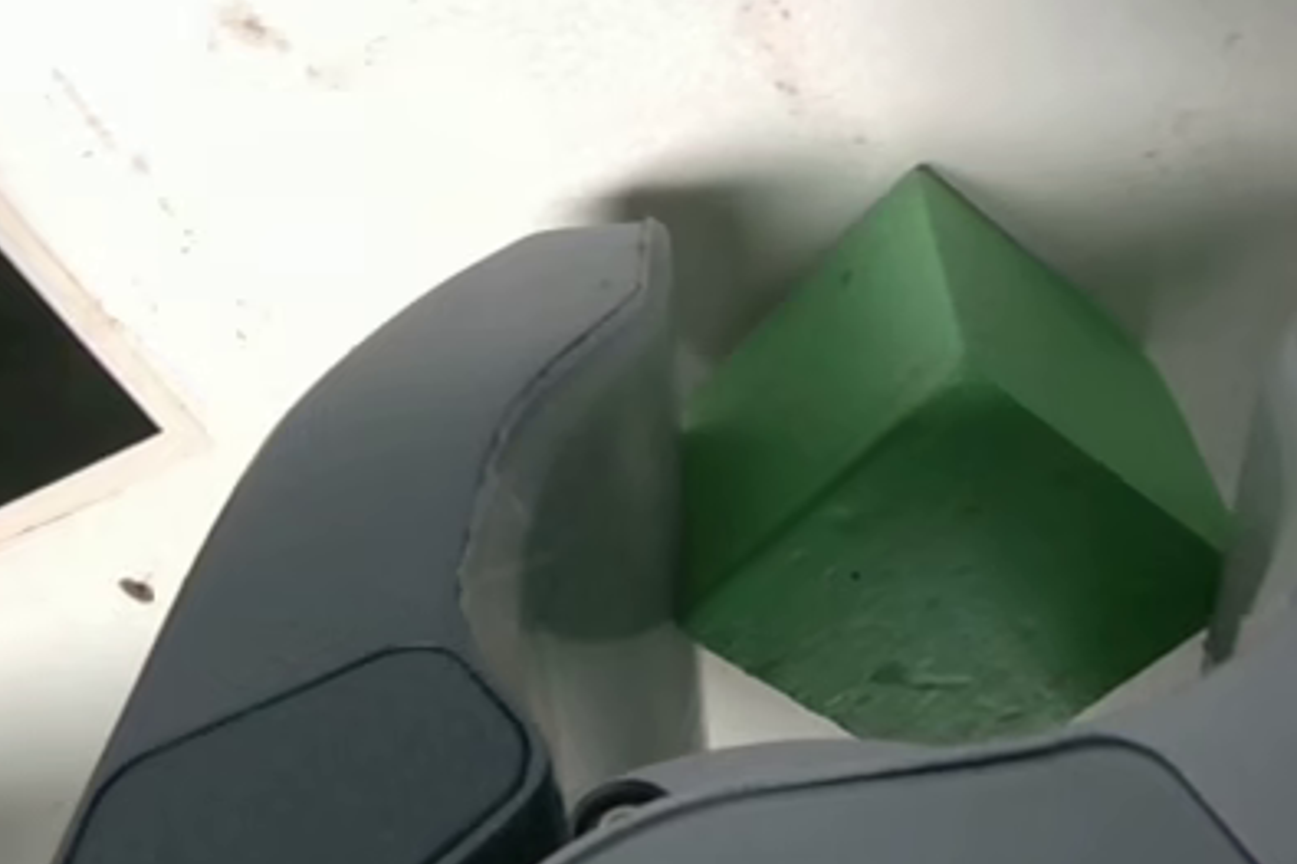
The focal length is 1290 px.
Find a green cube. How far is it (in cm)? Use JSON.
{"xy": [960, 520], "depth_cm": 10.9}
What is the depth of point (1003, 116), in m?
0.138
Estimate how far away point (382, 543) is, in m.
0.082
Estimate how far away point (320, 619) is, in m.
0.077
